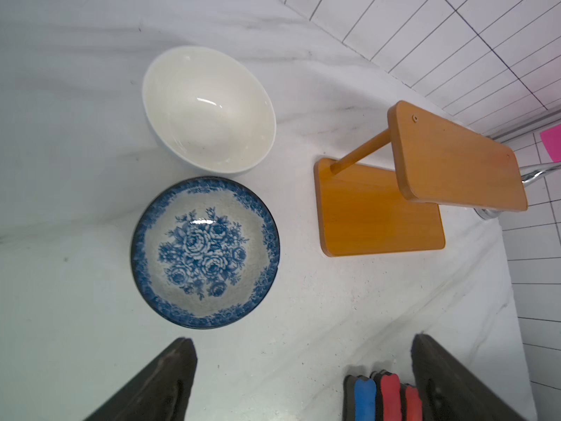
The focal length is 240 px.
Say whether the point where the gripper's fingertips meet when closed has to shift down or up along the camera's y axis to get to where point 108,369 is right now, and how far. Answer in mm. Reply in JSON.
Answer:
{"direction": "down", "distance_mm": 70}

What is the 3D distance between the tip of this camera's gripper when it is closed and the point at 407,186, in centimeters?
16.7

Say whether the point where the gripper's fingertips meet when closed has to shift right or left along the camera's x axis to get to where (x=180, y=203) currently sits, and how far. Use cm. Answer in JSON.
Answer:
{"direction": "left", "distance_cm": 9.6}

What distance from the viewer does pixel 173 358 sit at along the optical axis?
0.278ft

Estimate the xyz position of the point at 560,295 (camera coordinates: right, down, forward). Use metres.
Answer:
(0.680, 0.192, 0.529)

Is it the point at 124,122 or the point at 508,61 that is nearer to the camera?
the point at 124,122

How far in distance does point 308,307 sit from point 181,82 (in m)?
0.273

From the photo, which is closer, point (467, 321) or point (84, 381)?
point (84, 381)

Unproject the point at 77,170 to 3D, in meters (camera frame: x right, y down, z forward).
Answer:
(-0.178, -0.033, 0.219)

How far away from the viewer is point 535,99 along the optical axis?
0.560 metres

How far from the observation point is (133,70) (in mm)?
258

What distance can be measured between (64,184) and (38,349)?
120 millimetres

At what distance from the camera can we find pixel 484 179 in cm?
27.2

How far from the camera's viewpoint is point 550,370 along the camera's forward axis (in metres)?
0.523

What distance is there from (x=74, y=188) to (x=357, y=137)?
1.240 feet

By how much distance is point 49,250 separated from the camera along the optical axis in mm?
200

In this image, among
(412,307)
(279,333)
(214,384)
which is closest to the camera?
(214,384)

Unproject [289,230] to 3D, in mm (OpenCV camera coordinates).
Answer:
(13, 24, 303)

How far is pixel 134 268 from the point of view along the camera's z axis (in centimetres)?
17.4

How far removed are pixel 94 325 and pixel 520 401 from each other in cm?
80.0

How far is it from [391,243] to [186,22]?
406 mm

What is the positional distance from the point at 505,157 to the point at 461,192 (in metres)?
0.161

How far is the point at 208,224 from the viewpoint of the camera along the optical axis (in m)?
0.246

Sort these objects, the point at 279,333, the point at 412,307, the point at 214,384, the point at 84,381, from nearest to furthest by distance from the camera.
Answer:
1. the point at 84,381
2. the point at 214,384
3. the point at 279,333
4. the point at 412,307

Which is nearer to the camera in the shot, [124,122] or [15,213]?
[15,213]

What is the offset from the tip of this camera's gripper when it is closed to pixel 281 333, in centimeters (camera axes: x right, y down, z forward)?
(-0.3, 8.3, 17.8)

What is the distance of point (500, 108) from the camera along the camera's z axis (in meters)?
0.594
